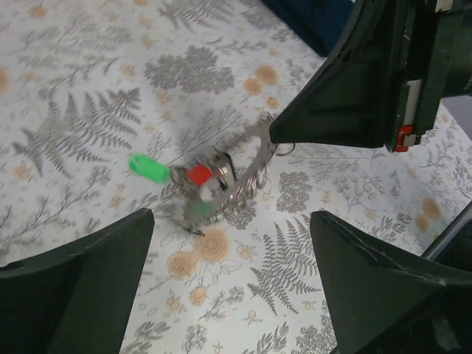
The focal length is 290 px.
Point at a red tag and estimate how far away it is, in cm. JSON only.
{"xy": [200, 173], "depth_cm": 33.4}
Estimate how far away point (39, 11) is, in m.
0.366
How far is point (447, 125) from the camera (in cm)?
58.8
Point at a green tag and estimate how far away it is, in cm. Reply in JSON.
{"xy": [143, 165], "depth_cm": 33.9}
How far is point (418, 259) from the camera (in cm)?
8.5
